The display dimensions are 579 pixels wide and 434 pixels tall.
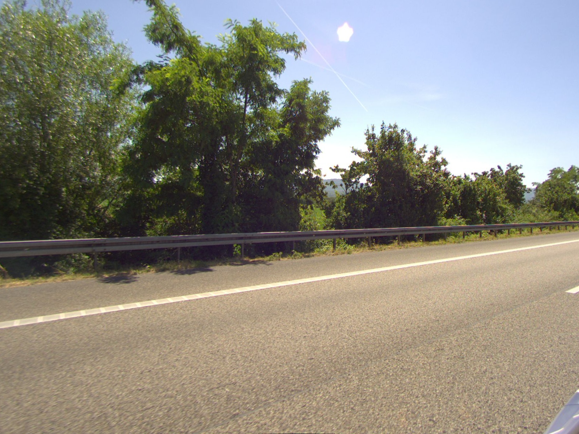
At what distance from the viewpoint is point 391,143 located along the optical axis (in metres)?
19.8

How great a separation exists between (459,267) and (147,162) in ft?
33.2

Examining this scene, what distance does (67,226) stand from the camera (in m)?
11.8

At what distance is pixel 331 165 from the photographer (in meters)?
19.8

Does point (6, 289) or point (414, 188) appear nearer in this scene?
point (6, 289)

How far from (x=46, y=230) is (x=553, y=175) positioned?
69718 mm

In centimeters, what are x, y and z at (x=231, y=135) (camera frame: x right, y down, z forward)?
(-223, -306, 1399)

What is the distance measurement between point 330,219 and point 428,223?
21.2 ft

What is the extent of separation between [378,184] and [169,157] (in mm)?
13065

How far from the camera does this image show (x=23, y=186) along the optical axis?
10465mm

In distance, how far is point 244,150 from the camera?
49.1 ft

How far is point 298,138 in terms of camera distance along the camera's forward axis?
47.5 ft

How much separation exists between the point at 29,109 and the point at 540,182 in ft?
227

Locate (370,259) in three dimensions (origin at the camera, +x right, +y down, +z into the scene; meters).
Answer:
(2.46, 1.24, 10.89)

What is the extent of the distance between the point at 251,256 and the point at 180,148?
4293 millimetres

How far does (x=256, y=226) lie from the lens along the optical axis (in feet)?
45.7

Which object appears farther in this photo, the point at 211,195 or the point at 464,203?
the point at 464,203

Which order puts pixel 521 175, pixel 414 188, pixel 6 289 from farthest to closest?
pixel 521 175
pixel 414 188
pixel 6 289

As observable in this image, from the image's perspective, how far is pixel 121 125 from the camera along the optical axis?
14177 mm

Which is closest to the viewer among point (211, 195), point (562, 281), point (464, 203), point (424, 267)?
point (562, 281)

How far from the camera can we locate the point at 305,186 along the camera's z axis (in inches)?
611

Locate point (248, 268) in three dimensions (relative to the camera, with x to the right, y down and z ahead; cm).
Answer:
(-104, 126, 910)

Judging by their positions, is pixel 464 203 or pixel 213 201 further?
pixel 464 203
